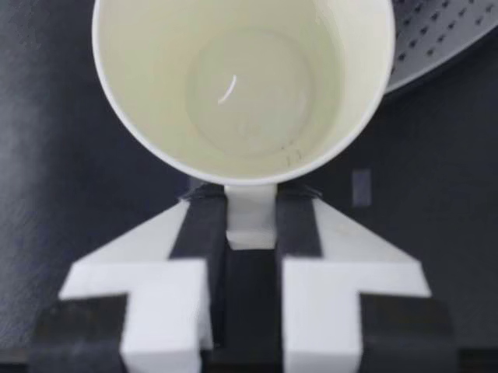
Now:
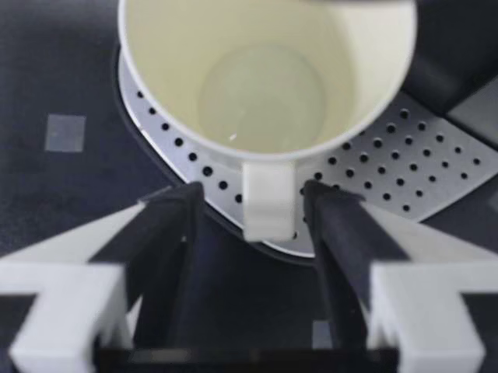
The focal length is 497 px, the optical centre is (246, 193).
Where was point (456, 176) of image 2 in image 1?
[470, 25]
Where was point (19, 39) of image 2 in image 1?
out of view
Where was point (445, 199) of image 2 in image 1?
[462, 44]
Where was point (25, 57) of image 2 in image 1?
out of view
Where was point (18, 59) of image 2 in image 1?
out of view
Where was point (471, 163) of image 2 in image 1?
[483, 13]
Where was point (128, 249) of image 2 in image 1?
on the gripper
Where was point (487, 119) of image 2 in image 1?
out of view
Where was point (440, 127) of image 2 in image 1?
out of view
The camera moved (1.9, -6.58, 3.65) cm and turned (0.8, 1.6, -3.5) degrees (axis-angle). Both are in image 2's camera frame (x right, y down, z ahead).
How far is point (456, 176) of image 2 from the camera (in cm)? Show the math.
In image 1: (470, 25)
Lens distortion: small
With the camera's turn undone = (470, 25) rotated by (-0.8, -1.6, 3.5) degrees = (462, 48)
Disparity in y = 48 − 176 = -128 px
Pixels from centre = 48 − 193 = -145 px
Depth = (focal length × move down − pixels from centre × move ahead) ÷ disparity = (497 × (-6.58) − (-145) × 3.65) ÷ (-128) = (-3270.26 − (-529.25)) ÷ (-128) = -2741.01 ÷ (-128) = 21.4 cm
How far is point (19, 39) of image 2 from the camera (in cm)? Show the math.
In image 1: out of view, so can't triangulate
Estimated depth ≈ 25.3 cm
